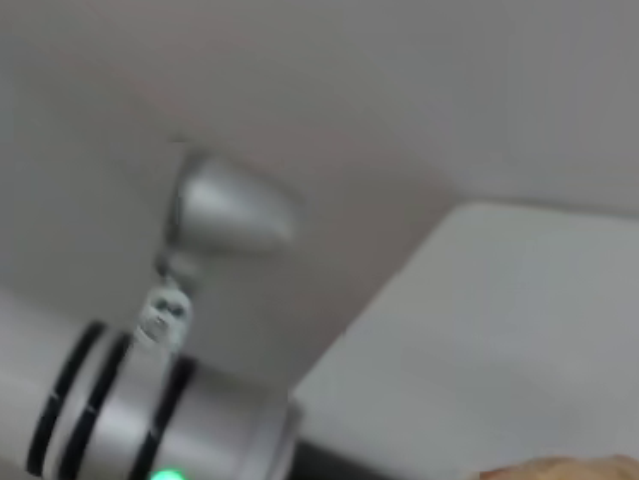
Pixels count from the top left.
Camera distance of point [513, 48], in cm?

About 62.7 cm

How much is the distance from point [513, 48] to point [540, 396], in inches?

About 8.4 in

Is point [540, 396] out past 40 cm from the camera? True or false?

True

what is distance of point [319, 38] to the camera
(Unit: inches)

About 30.4 in

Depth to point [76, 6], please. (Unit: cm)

About 104.6 cm

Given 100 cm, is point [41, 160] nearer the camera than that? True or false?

False

